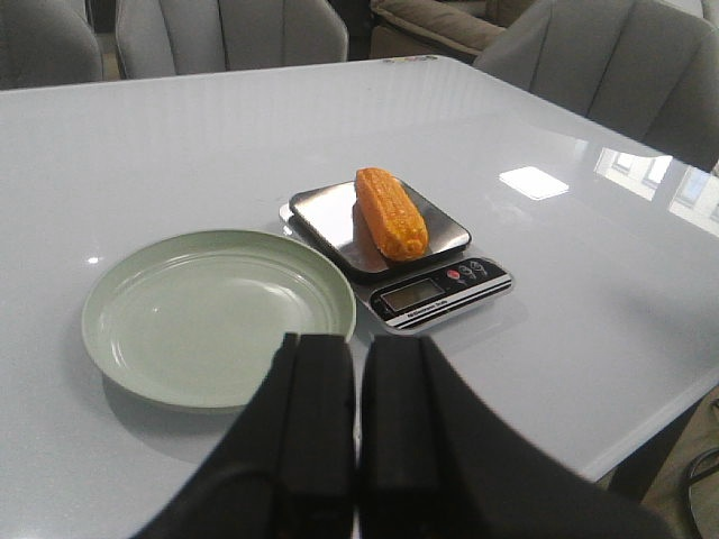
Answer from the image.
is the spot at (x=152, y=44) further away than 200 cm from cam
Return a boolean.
False
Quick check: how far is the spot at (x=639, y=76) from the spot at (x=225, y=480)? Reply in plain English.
Somewhere around 118.0 cm.
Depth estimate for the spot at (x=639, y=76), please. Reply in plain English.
Approximately 105.6 cm.
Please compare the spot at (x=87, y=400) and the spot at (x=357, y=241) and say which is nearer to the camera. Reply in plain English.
The nearer one is the spot at (x=87, y=400).
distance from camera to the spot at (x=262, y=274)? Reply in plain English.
The camera is 48.6 cm from the spot at (x=262, y=274).
